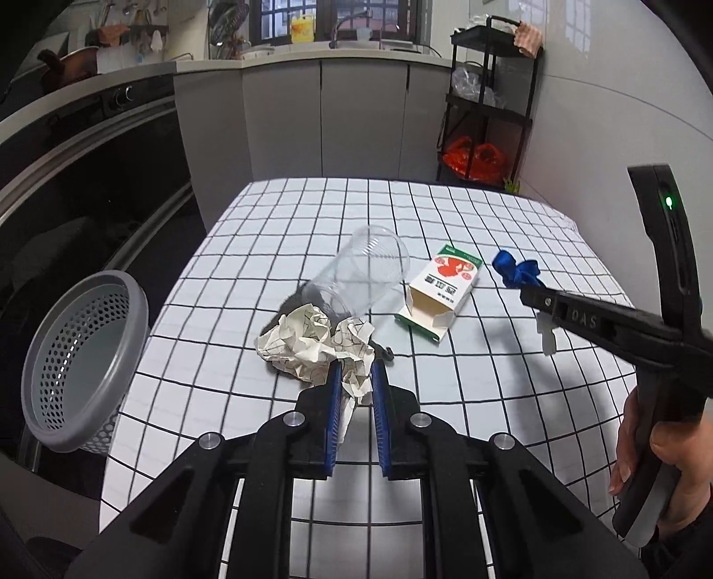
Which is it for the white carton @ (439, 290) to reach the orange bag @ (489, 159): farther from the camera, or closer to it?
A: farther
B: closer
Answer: A
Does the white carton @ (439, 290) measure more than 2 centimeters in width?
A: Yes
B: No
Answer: A
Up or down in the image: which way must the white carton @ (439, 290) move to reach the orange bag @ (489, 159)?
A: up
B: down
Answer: A
